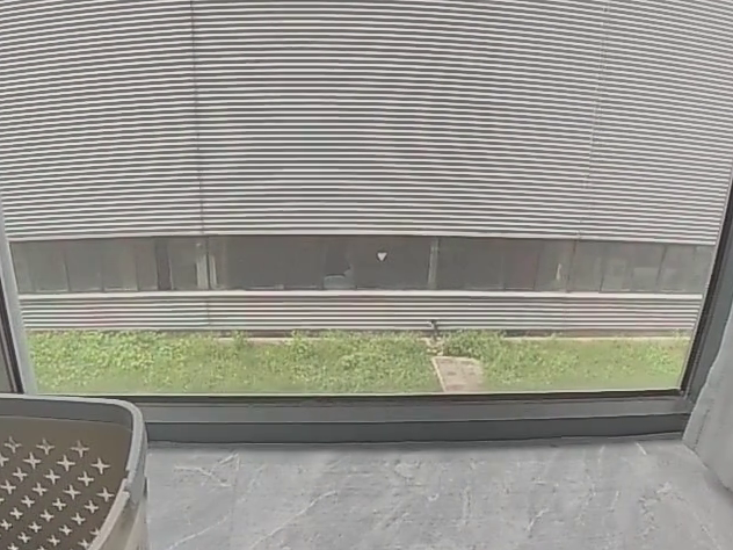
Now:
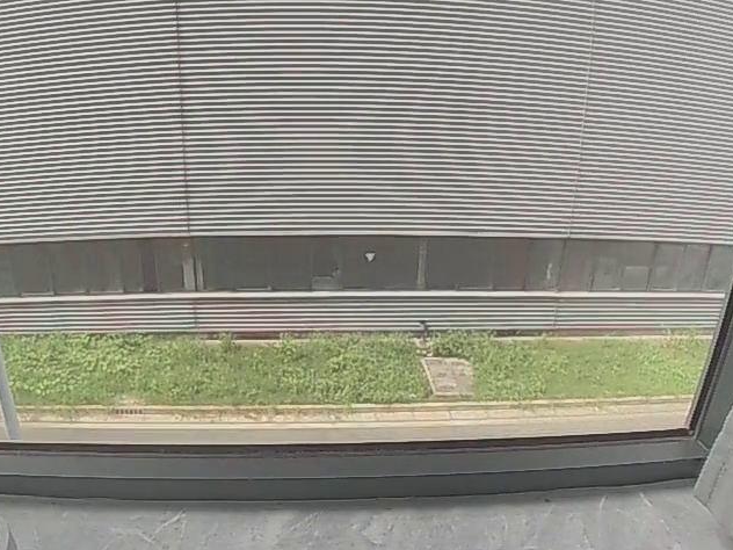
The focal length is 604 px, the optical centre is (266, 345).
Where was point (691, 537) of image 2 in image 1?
[681, 479]
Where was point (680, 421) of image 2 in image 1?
[672, 385]
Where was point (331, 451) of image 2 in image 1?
[364, 402]
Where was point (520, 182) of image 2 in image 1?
[527, 168]
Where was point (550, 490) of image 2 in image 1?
[556, 438]
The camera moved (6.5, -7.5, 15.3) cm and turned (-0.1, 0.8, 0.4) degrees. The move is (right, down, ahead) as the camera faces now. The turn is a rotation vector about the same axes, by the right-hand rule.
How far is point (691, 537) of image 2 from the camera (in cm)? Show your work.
Match in image 1: (681, 479)
Lens distortion: too large to triangulate
Estimated depth ≈ 85.1 cm
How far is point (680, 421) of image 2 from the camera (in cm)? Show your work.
Match in image 1: (672, 385)
Lens distortion: too large to triangulate
Estimated depth ≈ 104.5 cm
